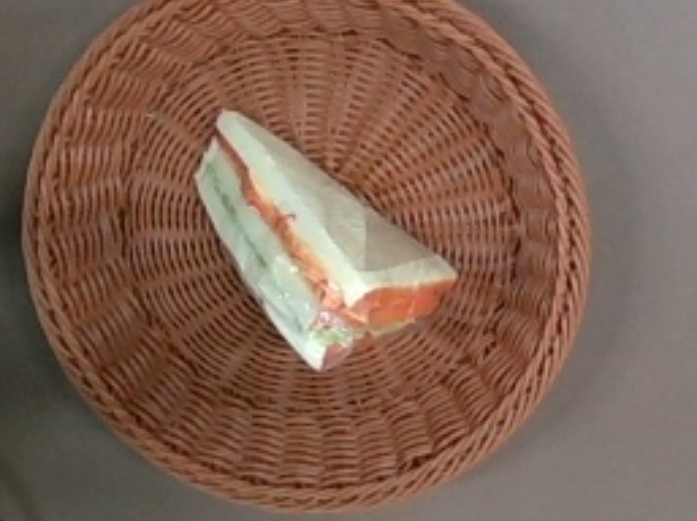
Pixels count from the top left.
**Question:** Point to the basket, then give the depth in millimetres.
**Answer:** x=134, y=337, 609 millimetres

